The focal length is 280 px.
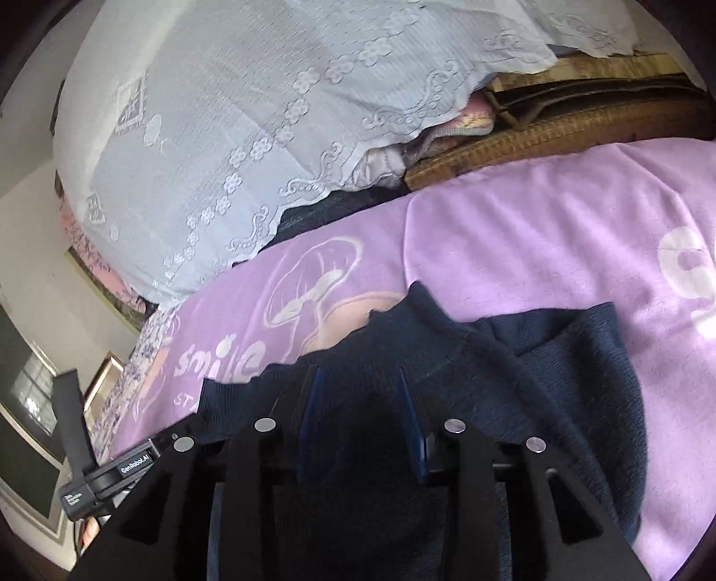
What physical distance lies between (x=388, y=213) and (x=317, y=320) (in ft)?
0.464

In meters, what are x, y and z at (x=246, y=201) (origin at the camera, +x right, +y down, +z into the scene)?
(-0.245, -0.221, 0.531)

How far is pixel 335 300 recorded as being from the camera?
0.869ft

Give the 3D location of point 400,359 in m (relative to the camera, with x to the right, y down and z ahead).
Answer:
(0.026, 0.035, 0.168)

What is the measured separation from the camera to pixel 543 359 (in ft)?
0.381

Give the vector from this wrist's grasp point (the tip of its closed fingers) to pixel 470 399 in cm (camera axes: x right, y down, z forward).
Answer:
(5.6, 1.3, -0.1)

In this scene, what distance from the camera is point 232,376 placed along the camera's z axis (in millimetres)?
304

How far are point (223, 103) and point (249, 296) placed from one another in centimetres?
38.4

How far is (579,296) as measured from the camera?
0.123 meters

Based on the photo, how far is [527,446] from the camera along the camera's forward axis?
63mm

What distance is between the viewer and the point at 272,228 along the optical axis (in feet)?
1.871

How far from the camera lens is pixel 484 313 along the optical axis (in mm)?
161

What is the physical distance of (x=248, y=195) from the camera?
20.44 inches

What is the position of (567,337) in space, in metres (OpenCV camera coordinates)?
(0.108, 0.017, 0.112)

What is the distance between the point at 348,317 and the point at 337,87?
347 millimetres

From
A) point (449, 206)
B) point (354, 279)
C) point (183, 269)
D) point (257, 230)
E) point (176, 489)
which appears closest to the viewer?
point (176, 489)

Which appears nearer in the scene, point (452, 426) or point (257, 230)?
point (452, 426)

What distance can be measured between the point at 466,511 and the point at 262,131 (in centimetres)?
55.7

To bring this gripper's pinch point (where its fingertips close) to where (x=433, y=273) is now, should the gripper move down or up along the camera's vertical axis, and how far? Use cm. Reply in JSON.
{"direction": "up", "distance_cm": 5.9}

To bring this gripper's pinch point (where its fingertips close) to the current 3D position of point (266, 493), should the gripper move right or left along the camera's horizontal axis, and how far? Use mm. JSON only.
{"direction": "left", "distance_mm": 24}

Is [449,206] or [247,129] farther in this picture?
[247,129]

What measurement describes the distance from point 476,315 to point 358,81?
1.200 feet

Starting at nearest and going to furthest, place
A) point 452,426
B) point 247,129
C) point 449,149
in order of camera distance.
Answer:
1. point 452,426
2. point 449,149
3. point 247,129

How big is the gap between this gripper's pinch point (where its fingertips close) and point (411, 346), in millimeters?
53

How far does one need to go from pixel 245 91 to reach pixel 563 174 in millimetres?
501

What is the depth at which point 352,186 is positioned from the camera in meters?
0.452

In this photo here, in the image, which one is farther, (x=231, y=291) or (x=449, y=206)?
(x=231, y=291)
